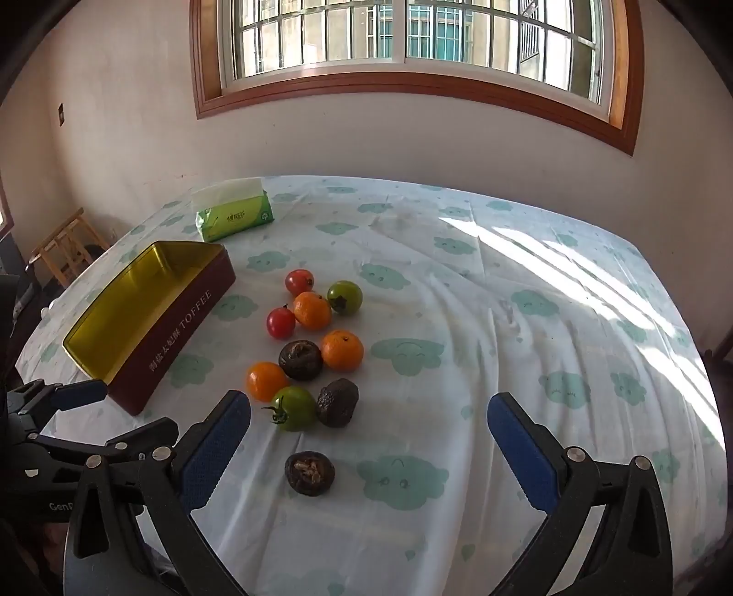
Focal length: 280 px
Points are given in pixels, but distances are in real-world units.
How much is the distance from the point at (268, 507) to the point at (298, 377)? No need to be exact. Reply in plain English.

Going straight from the point at (268, 507) to the point at (298, 377) covers 12 centimeters.

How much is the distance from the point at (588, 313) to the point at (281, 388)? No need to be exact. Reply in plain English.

Going straight from the point at (588, 313) to the point at (281, 388) covers 39 centimeters.

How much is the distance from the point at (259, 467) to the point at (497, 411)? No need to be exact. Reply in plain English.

Going straight from the point at (259, 467) to the point at (497, 411) covers 18 centimeters.

